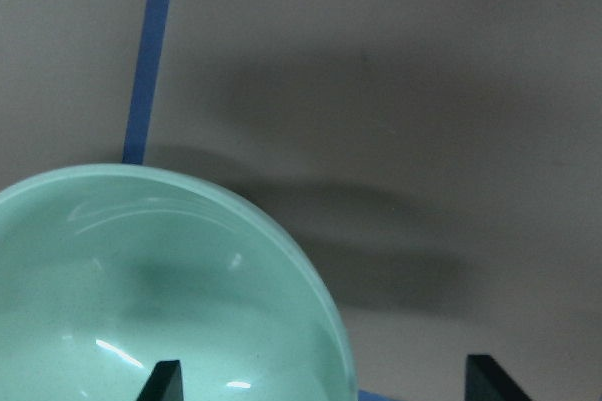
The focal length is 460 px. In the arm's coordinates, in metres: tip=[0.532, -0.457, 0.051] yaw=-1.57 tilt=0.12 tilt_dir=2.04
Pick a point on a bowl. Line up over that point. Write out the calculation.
Bowl: pixel (105, 270)
Where the gripper would land: (321, 349)
Offset right in the image ~ -0.094 m
Offset up in the image ~ 0.022 m
Image right, in the arm's axes = (cos(yaw), sin(yaw)) = (cos(-1.57), sin(-1.57)) = (0.001, -1.000)
Image up, in the arm's axes = (-sin(yaw), cos(yaw)) = (1.000, 0.001)
Move = offset right * image right + offset up * image up = -0.094 * (0.001, -1.000) + 0.022 * (1.000, 0.001) = (0.022, 0.094) m
Target = tip + move = (0.532, -0.457) + (0.022, 0.094) = (0.554, -0.363) m
Length of the move = sqrt(0.022**2 + 0.094**2) = 0.097 m
Lined up before the move (within 0.02 m)? 0.097 >= 0.02, so no
